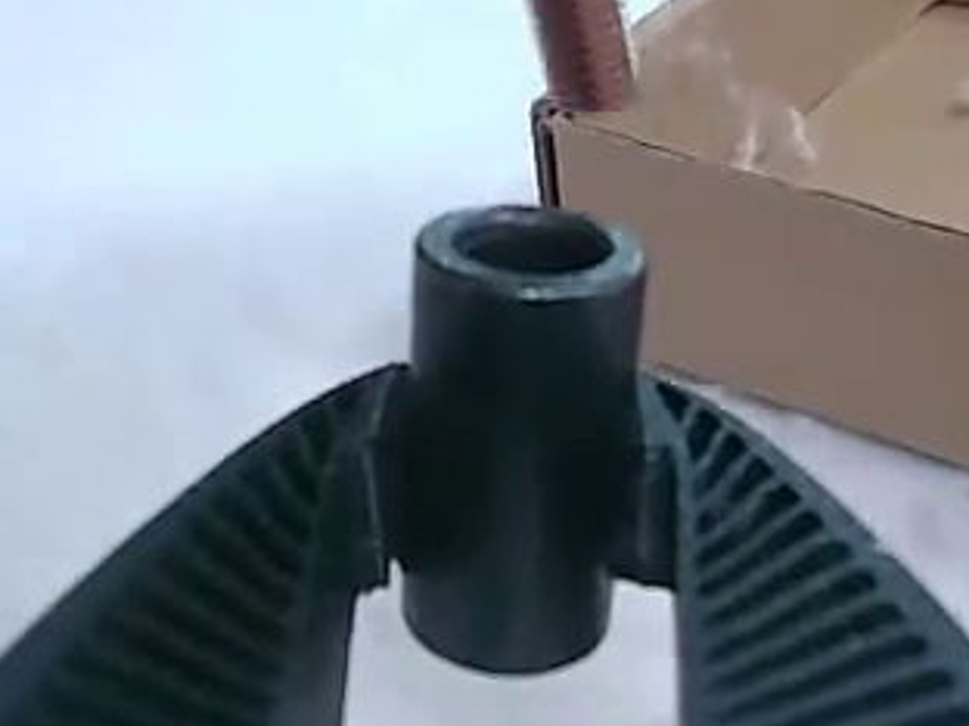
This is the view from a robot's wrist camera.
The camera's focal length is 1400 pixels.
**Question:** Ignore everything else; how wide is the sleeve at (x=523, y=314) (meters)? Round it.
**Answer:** Around 0.02 m

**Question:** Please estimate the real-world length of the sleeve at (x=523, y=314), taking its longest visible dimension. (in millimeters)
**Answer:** Around 43 mm

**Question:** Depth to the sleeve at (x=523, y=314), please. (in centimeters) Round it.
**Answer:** Around 12 cm

